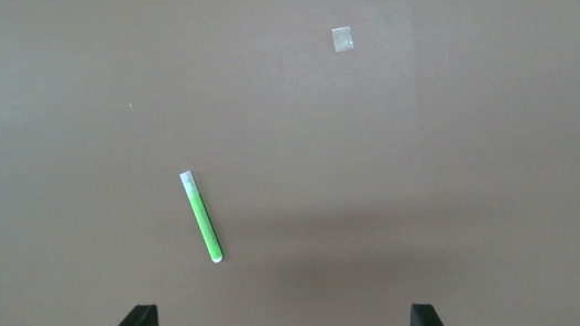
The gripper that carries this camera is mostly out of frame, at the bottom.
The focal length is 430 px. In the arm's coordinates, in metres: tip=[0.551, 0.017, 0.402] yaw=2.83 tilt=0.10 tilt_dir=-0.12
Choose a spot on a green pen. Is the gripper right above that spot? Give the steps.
Green pen: at (188, 181)
Spot straight below the gripper: (335, 166)
Gap right in the image ≈ -0.199 m
Gap up in the image ≈ -0.018 m
Image right, in the arm's axes = (cos(yaw), sin(yaw)) = (cos(2.83), sin(2.83)) = (-0.952, 0.307)
Image up, in the arm's axes = (-sin(yaw), cos(yaw)) = (-0.307, -0.952)
Move = gap right × image right + gap up × image up = -0.199 × (-0.952, 0.307) + (-0.018) × (-0.307, -0.952) = (0.195, -0.044) m
New position = tip + move = (0.551, 0.017) + (0.195, -0.044) = (0.746, -0.027) m
Distance to move = √(0.195² + (-0.044)²) = 0.200 m
Lined up (within 0.02 m)? 0.200 ≥ 0.02, so no
